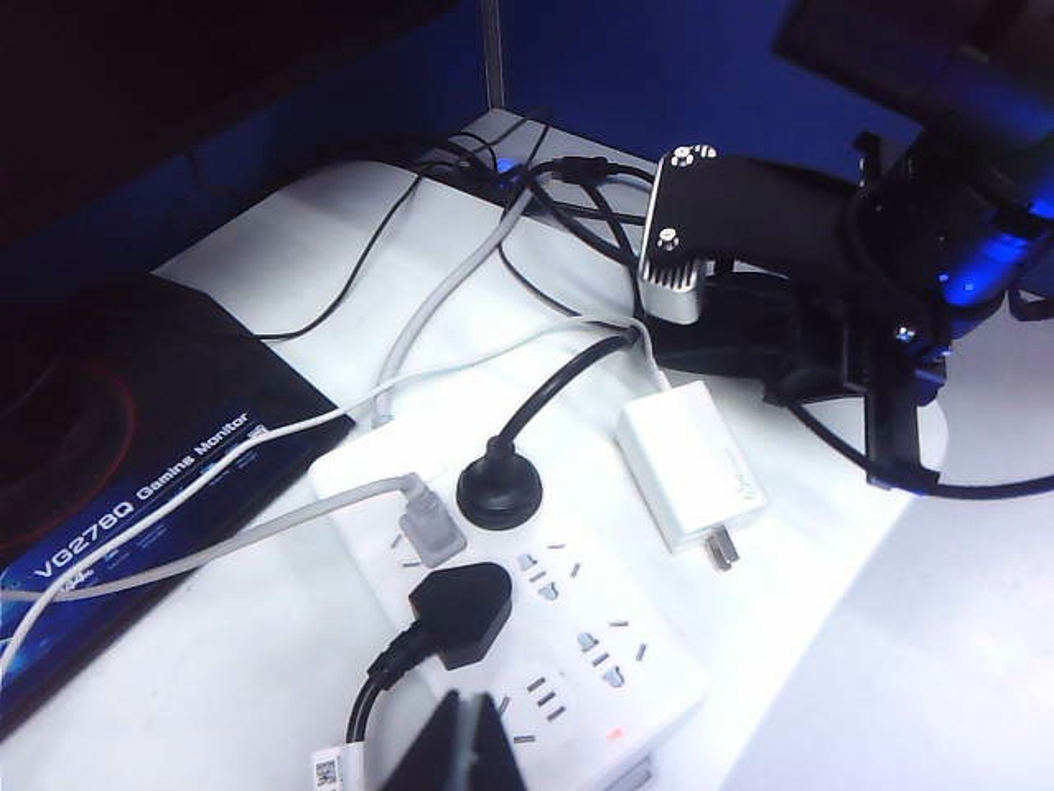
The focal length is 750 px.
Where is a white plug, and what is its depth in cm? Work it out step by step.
Position in the image: (700, 490)
Opposite edges: (653, 396), (735, 560)
Apparent size = sqrt((735 - 653)**2 + (560 - 396)**2) = 183 px
Real size ~ 8.2 cm
Depth = focal length * real size / apparent size = 750 * 8.2 / 183 = 33.6 cm
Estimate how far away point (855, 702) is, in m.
0.353
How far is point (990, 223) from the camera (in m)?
0.226
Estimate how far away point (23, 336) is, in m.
0.357
